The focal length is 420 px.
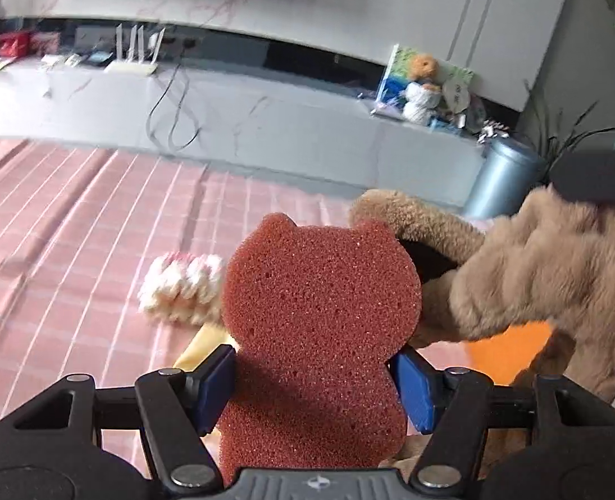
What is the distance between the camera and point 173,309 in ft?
1.184

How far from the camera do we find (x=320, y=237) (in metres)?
0.137

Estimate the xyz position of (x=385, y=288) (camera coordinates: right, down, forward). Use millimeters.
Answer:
(24, 12, 131)

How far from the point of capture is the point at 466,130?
67.60 inches

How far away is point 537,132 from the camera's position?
1846 millimetres

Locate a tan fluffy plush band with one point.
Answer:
(551,272)

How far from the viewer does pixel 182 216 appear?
519 millimetres

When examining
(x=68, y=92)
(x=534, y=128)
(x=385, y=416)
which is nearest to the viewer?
(x=385, y=416)

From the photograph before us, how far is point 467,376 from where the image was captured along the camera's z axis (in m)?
0.094

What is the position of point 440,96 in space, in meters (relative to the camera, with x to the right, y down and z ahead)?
(0.545, -0.632, 1.585)

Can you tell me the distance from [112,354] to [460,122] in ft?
5.605

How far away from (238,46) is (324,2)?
0.389m

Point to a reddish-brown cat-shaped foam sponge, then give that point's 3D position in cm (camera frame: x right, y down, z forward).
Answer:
(315, 322), at (0.3, 2.3, 13.0)

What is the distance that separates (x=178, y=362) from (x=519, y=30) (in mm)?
1953

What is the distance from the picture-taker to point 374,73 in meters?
1.673

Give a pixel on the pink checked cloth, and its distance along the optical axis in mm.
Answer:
[7, 261], 366 mm

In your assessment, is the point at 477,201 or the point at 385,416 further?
the point at 477,201

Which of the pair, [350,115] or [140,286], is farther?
[350,115]

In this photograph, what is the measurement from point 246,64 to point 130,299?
1.468 meters

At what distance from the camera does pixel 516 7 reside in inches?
58.20
